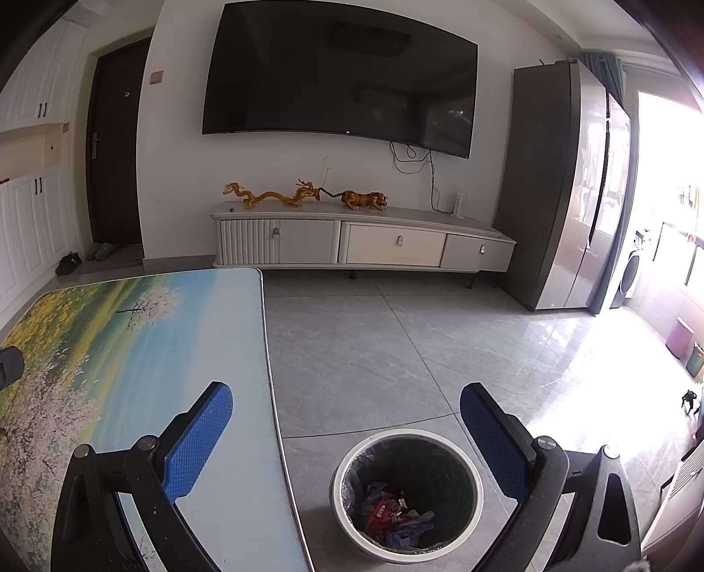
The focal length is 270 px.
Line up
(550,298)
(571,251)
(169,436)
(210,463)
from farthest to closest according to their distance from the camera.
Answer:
(550,298)
(571,251)
(210,463)
(169,436)

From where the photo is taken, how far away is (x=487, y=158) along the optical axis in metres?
1.60

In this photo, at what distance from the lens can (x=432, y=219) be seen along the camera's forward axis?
150.1cm

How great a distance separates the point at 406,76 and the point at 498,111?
77.2 centimetres

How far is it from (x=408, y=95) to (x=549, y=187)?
3.289 ft

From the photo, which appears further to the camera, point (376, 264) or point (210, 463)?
point (376, 264)

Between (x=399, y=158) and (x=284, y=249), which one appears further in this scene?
(x=399, y=158)

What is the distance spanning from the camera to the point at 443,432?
71.0 cm

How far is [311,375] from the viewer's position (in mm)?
881

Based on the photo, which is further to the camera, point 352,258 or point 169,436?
point 352,258

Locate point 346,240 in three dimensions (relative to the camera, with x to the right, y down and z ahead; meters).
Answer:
(-0.029, -0.228, 1.362)

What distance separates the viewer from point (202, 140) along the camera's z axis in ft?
3.88

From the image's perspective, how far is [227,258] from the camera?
1251 mm

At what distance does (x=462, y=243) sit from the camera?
150.9 centimetres

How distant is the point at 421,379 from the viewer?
92.1 centimetres

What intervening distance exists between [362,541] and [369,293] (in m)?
1.25

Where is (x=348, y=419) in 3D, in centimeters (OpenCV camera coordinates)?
(-1.1, 39.0, 73.6)

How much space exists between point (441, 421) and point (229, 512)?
77.0 centimetres

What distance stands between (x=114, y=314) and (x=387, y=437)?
1.665 ft

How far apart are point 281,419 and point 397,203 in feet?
4.55

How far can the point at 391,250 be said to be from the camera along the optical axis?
144.8 cm

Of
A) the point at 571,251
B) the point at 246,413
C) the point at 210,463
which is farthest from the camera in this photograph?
the point at 571,251

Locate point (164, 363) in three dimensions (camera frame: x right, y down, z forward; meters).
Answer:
(-0.218, 0.085, 0.253)
